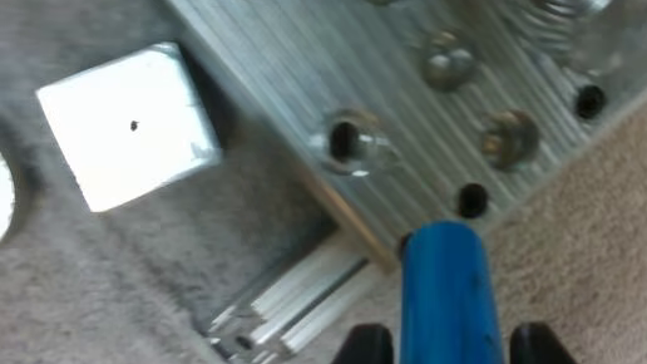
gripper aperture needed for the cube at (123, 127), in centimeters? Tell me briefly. The cube at (123, 127) measures 4.2 centimetres across.
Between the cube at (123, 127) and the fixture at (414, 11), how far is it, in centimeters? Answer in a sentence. The vector from the fixture at (414, 11) to the cube at (123, 127) has a length of 9.3 centimetres.
